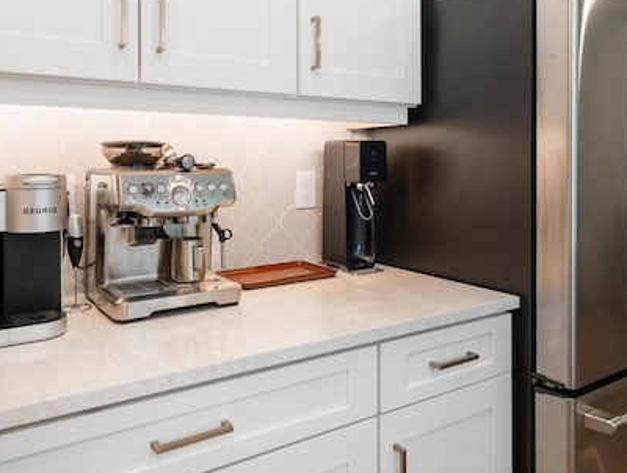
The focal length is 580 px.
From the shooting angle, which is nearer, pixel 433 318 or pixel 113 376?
pixel 113 376

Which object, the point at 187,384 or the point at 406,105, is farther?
the point at 406,105

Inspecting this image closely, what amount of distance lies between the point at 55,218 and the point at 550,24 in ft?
4.10

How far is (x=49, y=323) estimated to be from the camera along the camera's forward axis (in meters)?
1.22

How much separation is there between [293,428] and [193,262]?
51 cm

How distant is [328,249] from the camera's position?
6.49 ft

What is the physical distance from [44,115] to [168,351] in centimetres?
74

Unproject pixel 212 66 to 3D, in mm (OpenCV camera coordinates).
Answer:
(-243, -410, 1360)

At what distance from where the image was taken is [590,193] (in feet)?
4.69

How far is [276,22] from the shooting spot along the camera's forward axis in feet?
4.74

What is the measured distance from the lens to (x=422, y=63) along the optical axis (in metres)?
1.78

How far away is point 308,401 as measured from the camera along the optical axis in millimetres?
1222

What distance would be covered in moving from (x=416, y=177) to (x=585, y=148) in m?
0.56

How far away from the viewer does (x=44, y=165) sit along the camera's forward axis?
1.48 m

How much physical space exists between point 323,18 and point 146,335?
93 cm

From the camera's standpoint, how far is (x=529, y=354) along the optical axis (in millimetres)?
1551

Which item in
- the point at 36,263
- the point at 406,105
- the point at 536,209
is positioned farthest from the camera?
the point at 406,105

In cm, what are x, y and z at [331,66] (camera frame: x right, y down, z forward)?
(5, -47, 155)

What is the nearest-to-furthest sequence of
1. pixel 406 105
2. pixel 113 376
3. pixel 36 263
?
pixel 113 376, pixel 36 263, pixel 406 105

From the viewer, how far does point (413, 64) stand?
1.71 metres

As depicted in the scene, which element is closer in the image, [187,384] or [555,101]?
[187,384]

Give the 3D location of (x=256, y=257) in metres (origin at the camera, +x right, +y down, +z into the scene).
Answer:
(-0.18, 0.06, 1.88)

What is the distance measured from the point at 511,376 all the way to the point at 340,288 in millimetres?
517
